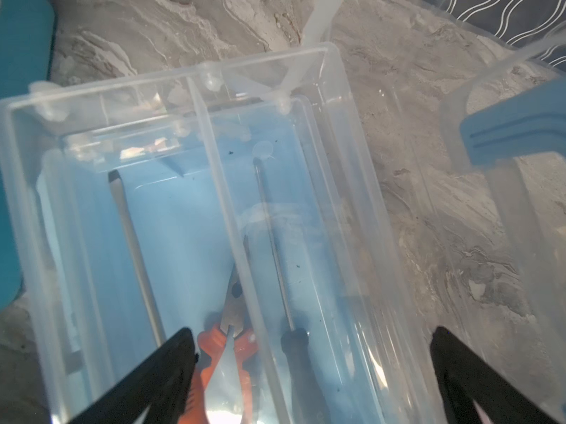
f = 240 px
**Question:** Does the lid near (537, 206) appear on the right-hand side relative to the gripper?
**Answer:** Yes.

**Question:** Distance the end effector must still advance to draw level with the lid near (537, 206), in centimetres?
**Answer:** 22

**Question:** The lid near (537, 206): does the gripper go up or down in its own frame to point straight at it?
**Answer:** down

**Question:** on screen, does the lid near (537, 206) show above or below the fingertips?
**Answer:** Above.

